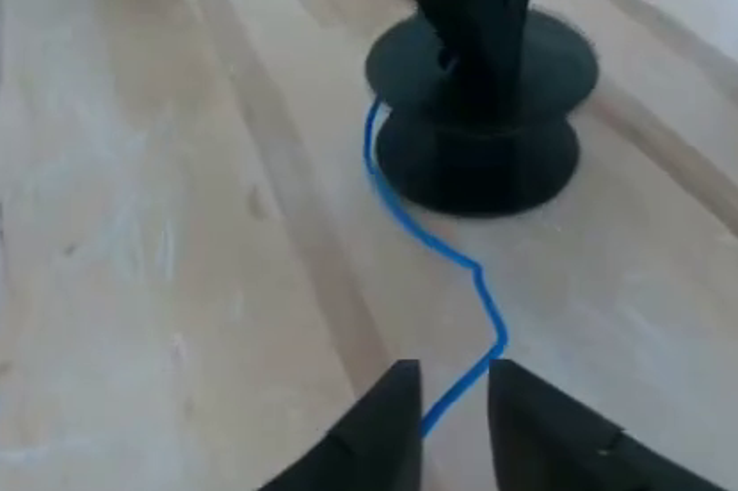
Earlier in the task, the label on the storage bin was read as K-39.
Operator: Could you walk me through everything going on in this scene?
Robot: A black spool-like object with two round discs sits on a pale wooden surface with darker stripes. A bent blue strand runs from beside it down toward the dark fingers of a gripper at the bottom of the view.
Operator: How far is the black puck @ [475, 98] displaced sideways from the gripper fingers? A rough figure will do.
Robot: Right by 9 mm
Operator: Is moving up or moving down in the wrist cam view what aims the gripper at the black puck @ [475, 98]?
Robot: Up
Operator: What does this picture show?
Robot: It shows a gripper's dark fingers near a blue strand that leads to a black spool-like object on a light wooden surface.
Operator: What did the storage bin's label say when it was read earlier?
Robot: The label said K-39.
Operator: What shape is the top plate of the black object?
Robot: It is a round, flat disc.
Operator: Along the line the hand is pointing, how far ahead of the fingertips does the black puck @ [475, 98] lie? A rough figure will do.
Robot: Approx. 66 mm
